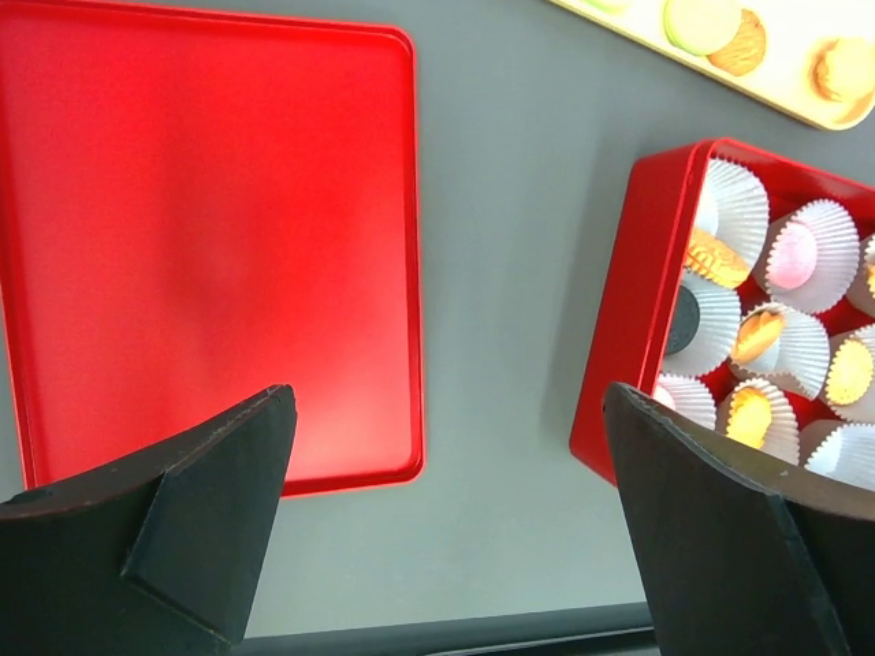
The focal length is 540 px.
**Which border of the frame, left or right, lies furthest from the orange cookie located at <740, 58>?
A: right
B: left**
B

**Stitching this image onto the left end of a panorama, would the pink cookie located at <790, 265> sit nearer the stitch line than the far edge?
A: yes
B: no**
A

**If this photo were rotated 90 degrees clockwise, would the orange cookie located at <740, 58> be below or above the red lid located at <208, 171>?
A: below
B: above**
A

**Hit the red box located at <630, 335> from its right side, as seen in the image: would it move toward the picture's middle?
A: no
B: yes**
B

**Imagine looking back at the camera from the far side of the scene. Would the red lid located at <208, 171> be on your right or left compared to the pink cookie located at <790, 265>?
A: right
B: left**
A

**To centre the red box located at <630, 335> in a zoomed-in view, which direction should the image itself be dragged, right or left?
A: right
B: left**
B

